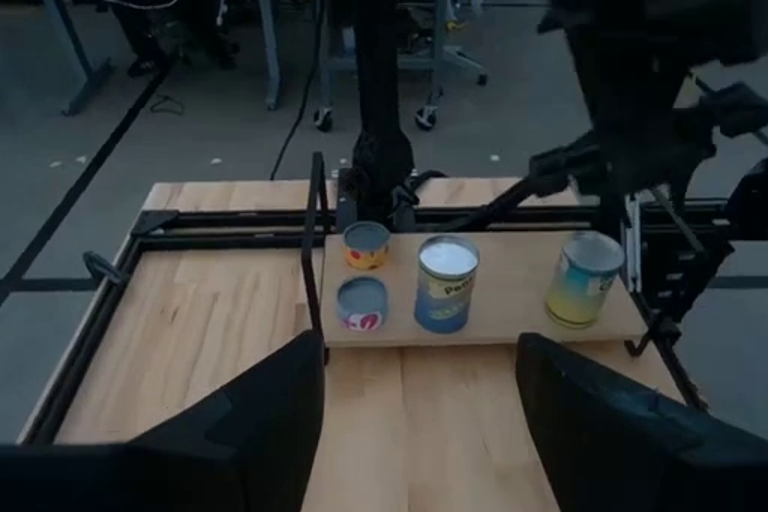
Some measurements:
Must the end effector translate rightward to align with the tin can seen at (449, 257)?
Yes.
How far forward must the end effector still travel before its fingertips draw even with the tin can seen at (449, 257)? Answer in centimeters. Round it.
Looks like 41 cm.
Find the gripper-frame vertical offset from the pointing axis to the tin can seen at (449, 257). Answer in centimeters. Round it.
It's 11 cm down in the gripper's frame.
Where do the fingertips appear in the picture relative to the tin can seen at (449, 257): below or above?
In the picture, the fingertips are below the tin can seen at (449, 257).
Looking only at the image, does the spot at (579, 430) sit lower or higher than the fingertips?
The spot at (579, 430) is lower in the image.
